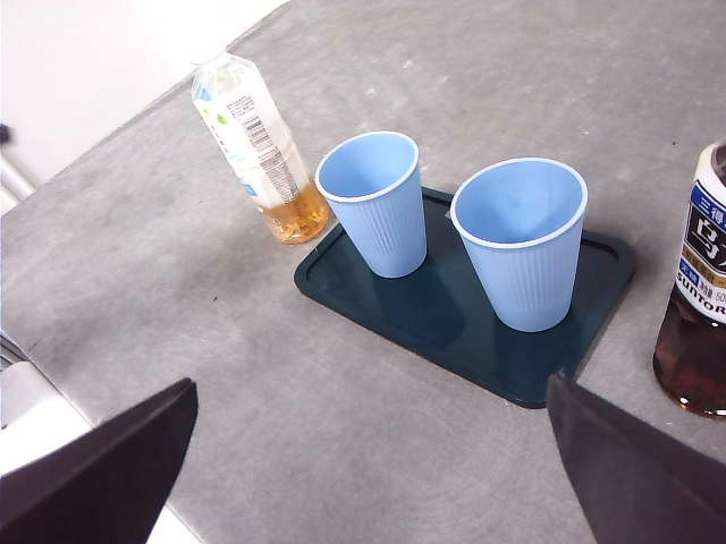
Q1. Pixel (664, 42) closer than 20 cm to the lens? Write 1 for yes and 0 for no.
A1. 0

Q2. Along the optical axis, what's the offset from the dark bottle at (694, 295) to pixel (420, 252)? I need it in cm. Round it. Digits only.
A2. 20

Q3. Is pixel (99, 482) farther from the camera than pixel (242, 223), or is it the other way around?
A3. pixel (242, 223)

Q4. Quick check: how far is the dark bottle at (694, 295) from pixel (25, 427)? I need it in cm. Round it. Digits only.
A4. 54

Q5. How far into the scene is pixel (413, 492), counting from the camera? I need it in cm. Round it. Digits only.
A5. 33

